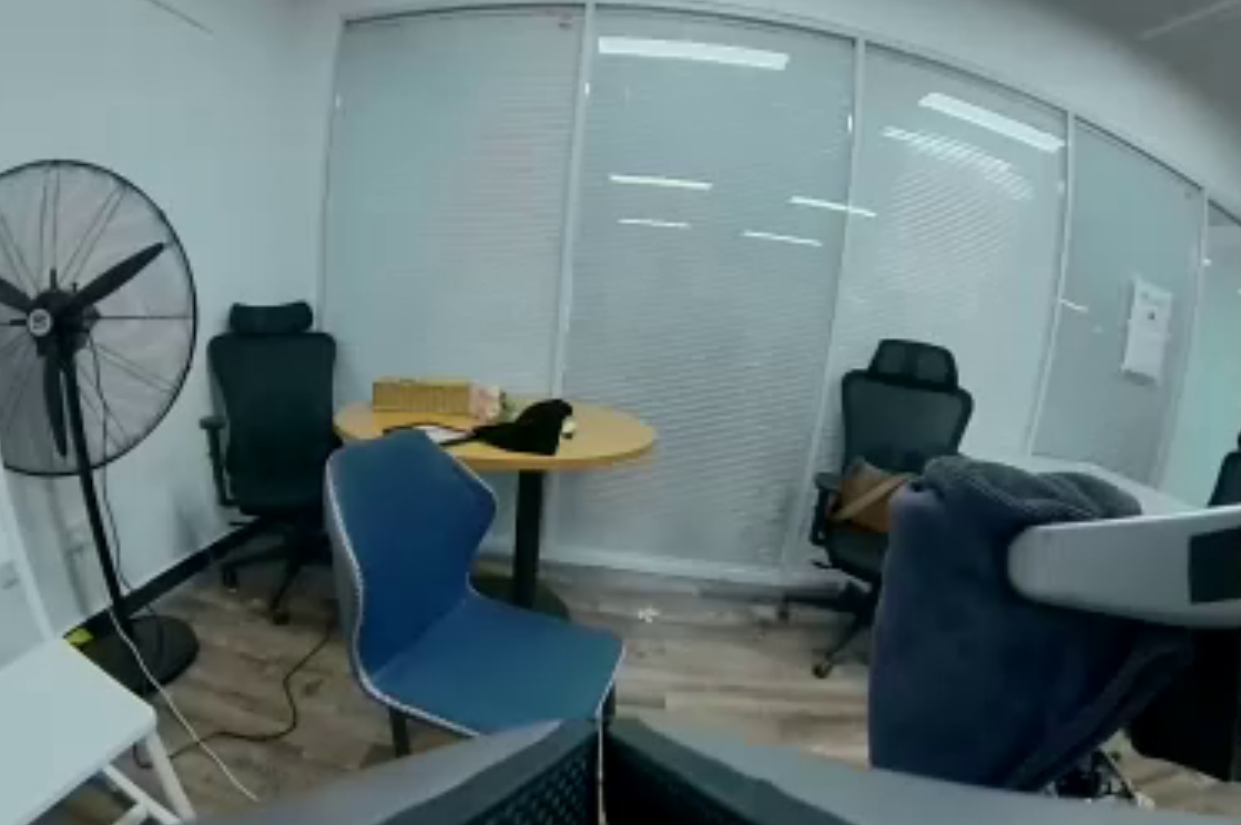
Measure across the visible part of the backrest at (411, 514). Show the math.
Physical size ~ 37.7 cm
Endpoints: (398, 433), (429, 623)
Size in the image = sqrt((429 - 398)**2 + (623 - 433)**2) = 193 px
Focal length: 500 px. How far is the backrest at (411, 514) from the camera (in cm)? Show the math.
Depth = focal length * physical size / size in the image = 500 * 37.7 / 193 = 97.7 cm
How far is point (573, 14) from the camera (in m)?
1.570
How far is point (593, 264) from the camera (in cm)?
184.2
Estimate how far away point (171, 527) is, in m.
1.568
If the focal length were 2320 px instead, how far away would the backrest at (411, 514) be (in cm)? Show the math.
Depth = focal length * physical size / size in the image = 2320 * 37.7 / 193 = 453.2 cm
